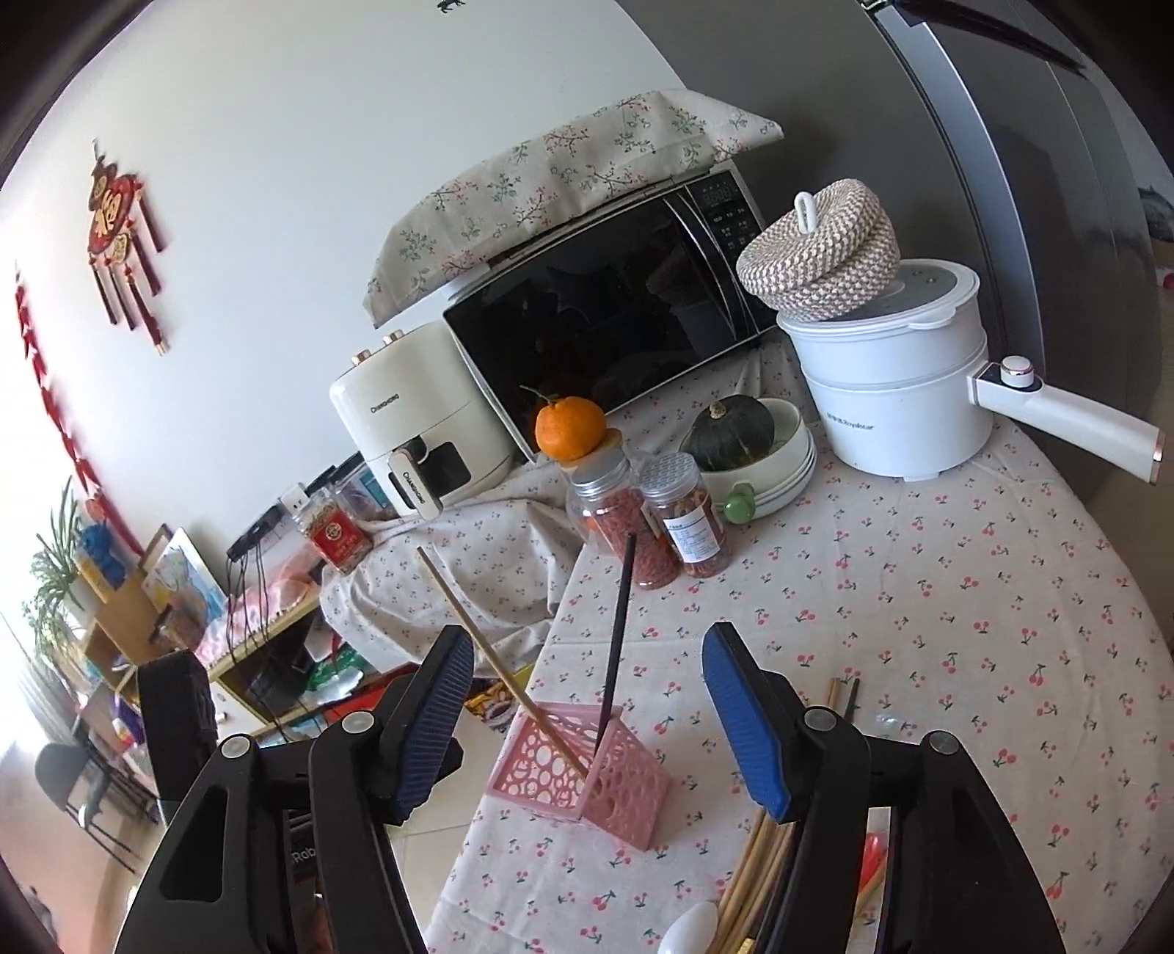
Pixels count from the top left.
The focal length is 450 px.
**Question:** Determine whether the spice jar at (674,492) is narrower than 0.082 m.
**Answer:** yes

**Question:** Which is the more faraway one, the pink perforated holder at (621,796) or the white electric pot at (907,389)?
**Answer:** the white electric pot

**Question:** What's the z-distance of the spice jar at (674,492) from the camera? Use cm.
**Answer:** 40.1 cm

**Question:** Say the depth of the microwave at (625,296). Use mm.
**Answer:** 547 mm

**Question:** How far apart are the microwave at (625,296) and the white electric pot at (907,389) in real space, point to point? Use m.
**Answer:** 0.374 m

